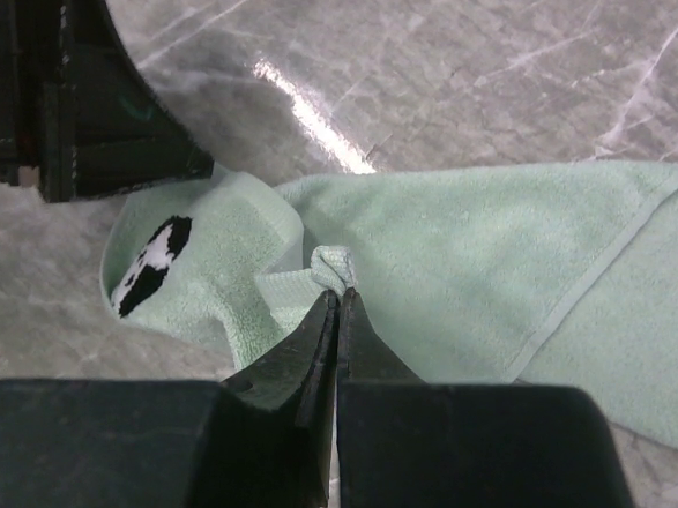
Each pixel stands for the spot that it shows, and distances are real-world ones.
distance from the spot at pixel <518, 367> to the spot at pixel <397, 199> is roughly 5 inches
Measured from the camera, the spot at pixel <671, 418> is 9 inches away.
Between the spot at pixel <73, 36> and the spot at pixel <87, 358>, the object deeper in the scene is the spot at pixel <87, 358>.
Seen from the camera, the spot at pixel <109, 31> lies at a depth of 7 inches.
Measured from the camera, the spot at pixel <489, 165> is 10 inches away.
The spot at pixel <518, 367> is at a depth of 10 inches.
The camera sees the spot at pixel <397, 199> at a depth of 10 inches.
